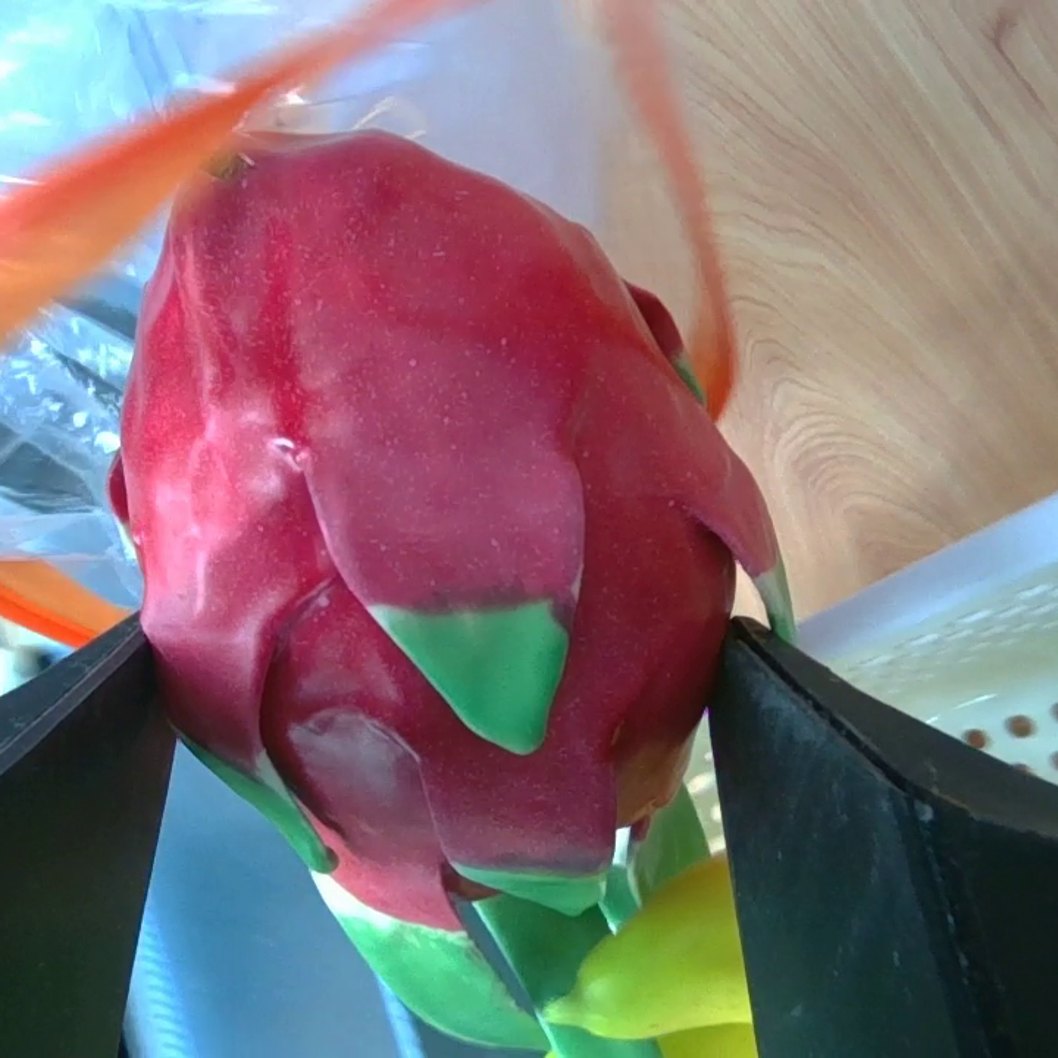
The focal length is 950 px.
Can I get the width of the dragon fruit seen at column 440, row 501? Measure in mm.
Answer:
83 mm
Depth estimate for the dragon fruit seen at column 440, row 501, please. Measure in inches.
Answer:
4.3 in
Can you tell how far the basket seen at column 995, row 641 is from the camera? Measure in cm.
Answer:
18.6 cm
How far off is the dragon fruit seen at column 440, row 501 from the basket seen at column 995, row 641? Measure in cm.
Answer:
13.7 cm
